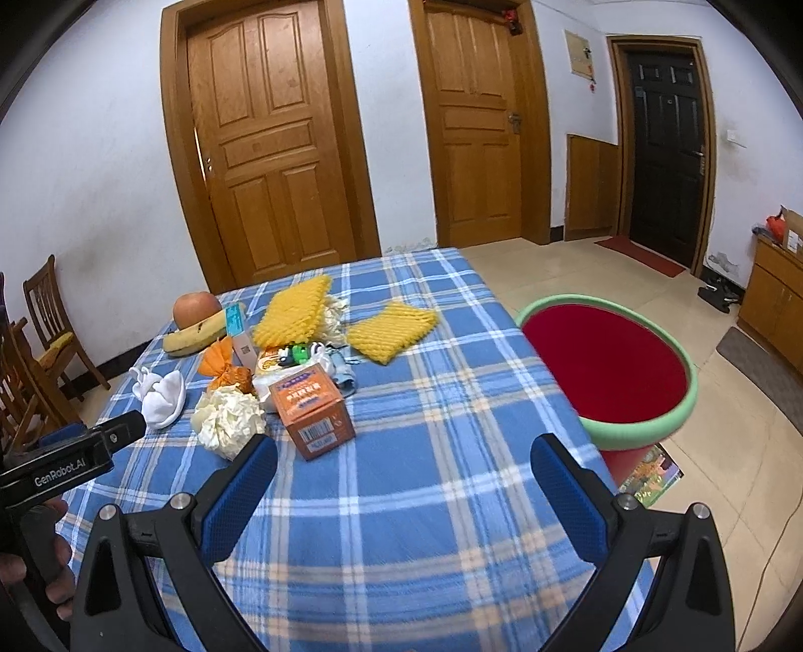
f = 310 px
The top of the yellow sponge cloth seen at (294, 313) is 2.5in above the work surface.
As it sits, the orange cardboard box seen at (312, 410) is 1.7in tall.
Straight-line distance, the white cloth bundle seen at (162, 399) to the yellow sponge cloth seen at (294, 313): 6.6in.
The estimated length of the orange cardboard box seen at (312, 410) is 2.4in.
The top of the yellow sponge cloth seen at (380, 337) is 0.7in above the work surface.
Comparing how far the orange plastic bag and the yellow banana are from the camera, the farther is the yellow banana.
